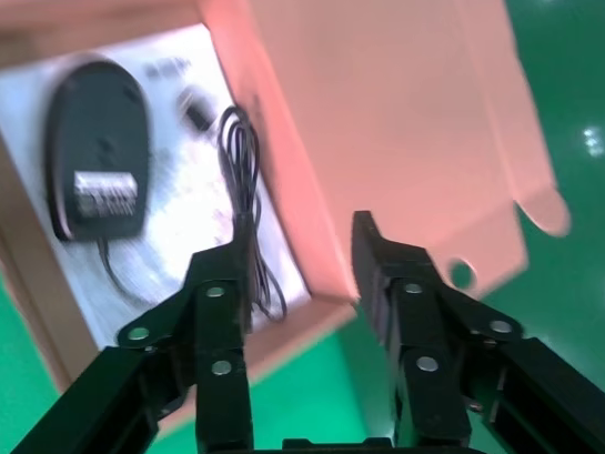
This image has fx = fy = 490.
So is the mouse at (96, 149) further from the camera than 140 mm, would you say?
yes
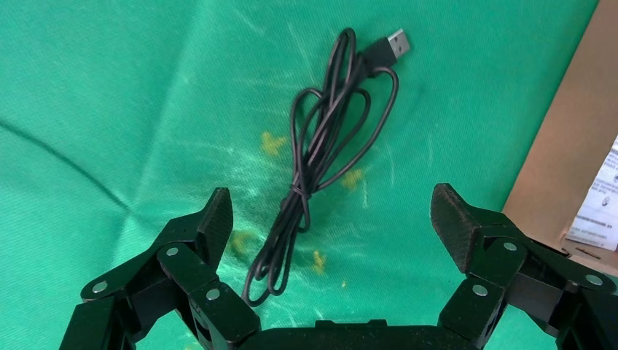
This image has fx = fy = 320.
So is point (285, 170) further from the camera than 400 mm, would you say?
no
